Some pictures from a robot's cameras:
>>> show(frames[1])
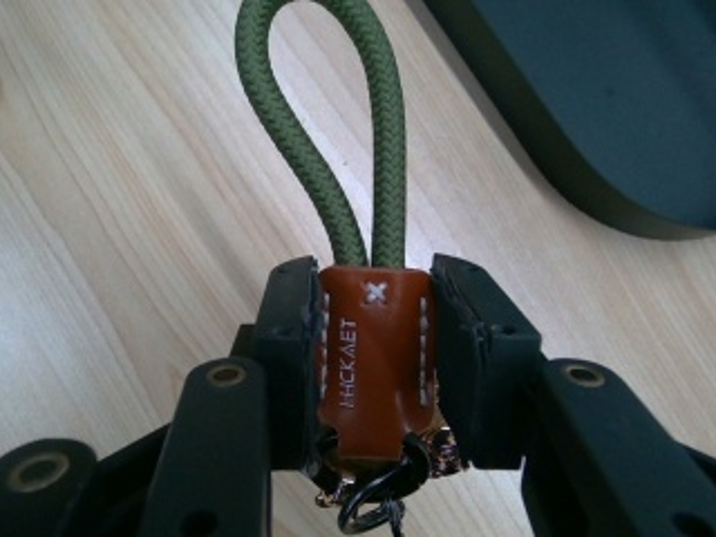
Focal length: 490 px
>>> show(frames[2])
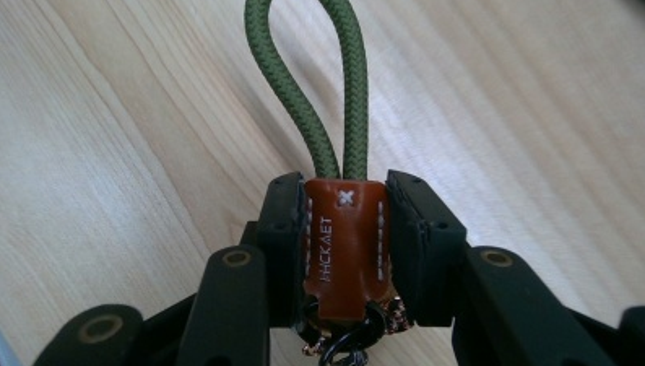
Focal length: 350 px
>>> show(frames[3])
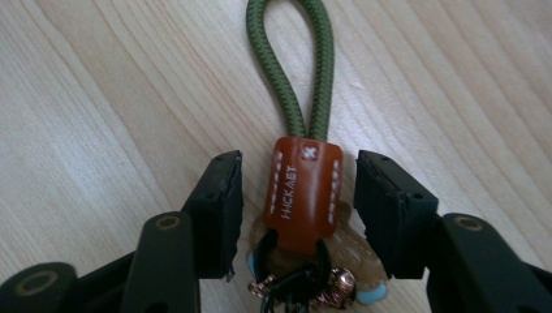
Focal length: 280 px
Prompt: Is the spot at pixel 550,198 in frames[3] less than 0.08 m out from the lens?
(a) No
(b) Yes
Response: a

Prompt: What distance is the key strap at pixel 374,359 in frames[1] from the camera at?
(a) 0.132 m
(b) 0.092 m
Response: b

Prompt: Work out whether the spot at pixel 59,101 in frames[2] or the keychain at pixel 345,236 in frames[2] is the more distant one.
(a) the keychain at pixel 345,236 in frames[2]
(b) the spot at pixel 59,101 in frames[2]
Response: b

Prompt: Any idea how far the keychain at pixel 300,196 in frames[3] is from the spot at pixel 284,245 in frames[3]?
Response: 0.017 m

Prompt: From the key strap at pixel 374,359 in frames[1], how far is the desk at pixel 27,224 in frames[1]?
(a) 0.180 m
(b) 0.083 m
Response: a

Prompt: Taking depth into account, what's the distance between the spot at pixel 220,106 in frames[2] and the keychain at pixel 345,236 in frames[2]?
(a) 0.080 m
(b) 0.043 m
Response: a

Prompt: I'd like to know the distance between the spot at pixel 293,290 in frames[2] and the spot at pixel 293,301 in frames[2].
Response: 0.003 m

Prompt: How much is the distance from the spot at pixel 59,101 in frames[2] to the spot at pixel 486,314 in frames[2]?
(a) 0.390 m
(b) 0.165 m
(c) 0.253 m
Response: b

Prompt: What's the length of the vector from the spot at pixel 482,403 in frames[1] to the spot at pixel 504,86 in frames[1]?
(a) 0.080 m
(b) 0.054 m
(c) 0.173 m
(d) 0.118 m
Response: c

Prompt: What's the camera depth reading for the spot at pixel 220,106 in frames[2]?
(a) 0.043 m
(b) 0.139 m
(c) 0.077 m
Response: b

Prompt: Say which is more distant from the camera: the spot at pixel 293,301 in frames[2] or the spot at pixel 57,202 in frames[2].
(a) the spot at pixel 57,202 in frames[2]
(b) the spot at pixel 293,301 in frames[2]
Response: a

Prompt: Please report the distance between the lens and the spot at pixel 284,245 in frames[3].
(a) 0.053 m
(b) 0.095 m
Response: b

